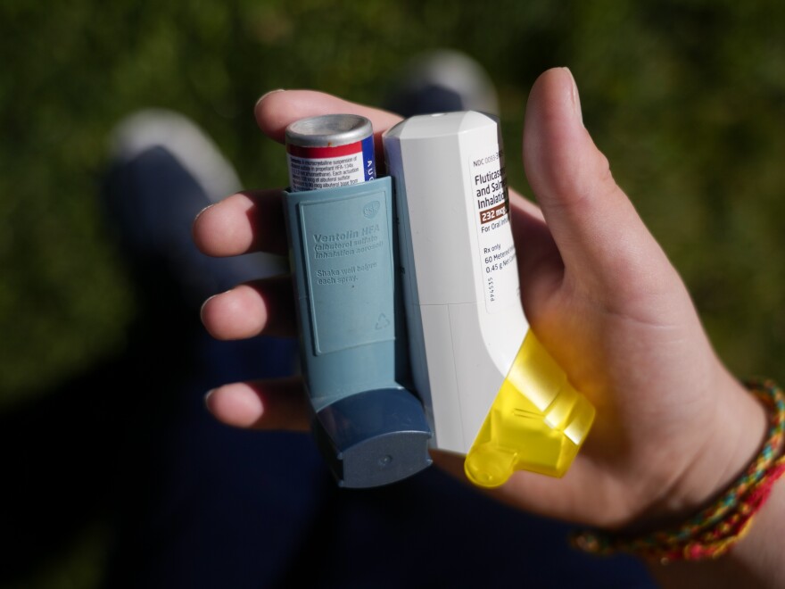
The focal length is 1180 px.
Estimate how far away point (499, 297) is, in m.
0.299
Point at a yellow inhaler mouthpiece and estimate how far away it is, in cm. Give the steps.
Pixel: (530, 421)
Endpoints: (494, 485), (560, 368)
Span in pixels = √((560 − 494)² + (485 − 368)²) = 134 px
Real span ≈ 3.5 cm
Distance = focal length × real span / span in pixels = 1180 × 3.5 / 134 = 30.8 cm
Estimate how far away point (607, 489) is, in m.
0.344
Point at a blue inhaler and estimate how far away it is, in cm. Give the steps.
Pixel: (351, 304)
Endpoints: (324, 117), (377, 484)
Span in pixels = √((377 − 324)² + (484 − 117)²) = 371 px
Real span ≈ 9.2 cm
Distance = focal length × real span / span in pixels = 1180 × 9.2 / 371 = 29.3 cm
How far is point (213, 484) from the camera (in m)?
0.393
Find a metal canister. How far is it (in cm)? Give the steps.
Pixel: (330, 152)
Endpoints: (288, 160), (373, 143)
Span in pixels = √((373 − 288)² + (160 − 143)²) = 87 px
Real span ≈ 2.1 cm
Distance = focal length × real span / span in pixels = 1180 × 2.1 / 87 = 28.5 cm
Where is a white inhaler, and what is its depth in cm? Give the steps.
Pixel: (475, 307)
Endpoints: (424, 117), (517, 468)
Span in pixels = √((517 − 424)² + (468 − 117)²) = 363 px
Real span ≈ 9.1 cm
Distance = focal length × real span / span in pixels = 1180 × 9.1 / 363 = 29.6 cm
